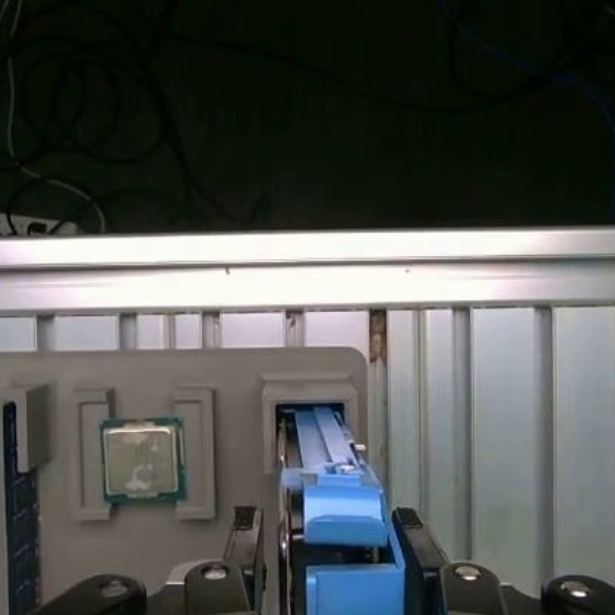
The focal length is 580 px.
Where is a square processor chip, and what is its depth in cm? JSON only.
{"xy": [141, 459], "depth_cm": 25.5}
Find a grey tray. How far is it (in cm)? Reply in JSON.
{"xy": [208, 372], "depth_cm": 26.7}
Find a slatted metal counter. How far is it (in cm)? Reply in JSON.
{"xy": [560, 434], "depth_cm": 27.8}
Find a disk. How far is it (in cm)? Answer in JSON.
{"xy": [353, 599], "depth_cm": 11.4}
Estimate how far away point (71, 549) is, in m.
0.27
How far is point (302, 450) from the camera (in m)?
0.18
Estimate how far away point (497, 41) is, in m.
1.09
